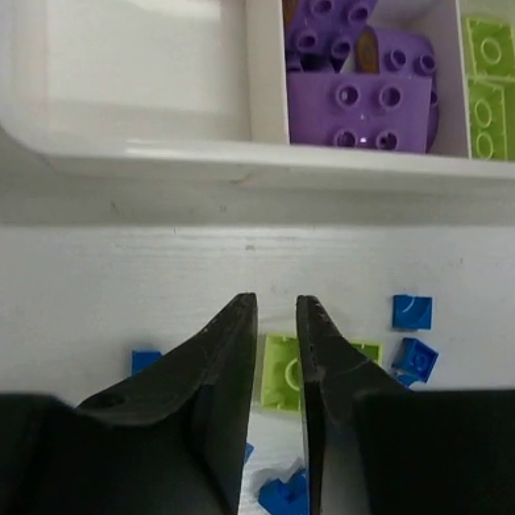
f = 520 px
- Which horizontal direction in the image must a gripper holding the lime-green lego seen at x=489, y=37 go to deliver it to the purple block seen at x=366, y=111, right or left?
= left
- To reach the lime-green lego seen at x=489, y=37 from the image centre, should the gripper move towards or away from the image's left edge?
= away from
